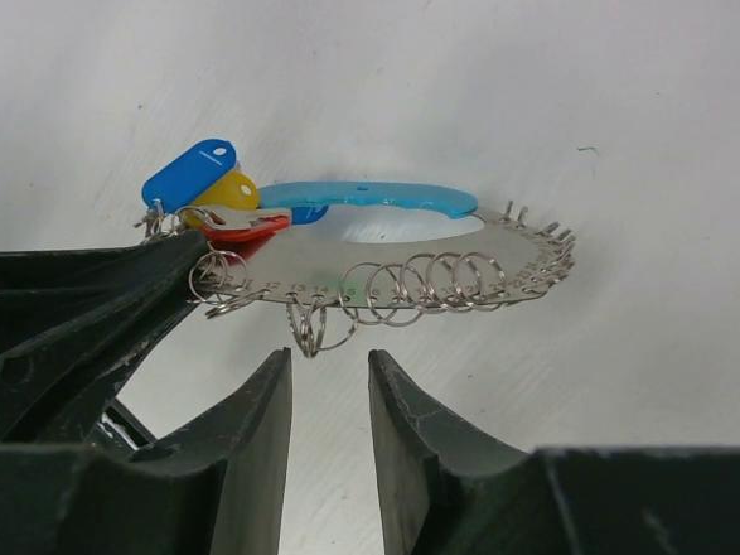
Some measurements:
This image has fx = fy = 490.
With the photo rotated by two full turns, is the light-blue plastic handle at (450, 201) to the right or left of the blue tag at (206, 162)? right
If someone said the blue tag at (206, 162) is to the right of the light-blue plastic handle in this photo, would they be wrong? yes
